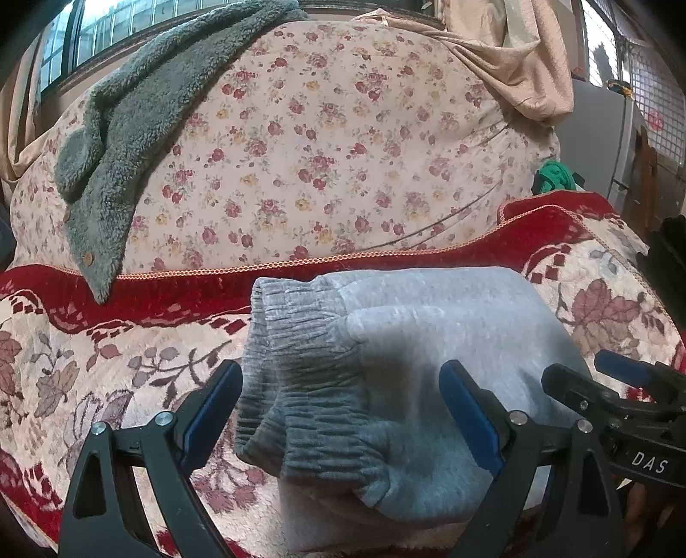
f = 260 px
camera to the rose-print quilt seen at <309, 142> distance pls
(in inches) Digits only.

16.1

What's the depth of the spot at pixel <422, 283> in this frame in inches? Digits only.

7.3

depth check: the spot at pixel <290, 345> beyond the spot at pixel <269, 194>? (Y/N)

N.

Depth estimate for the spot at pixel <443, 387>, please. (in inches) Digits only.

4.1

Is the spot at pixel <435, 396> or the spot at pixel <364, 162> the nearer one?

spot at pixel <435, 396>

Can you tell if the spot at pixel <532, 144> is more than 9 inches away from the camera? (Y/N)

Y.

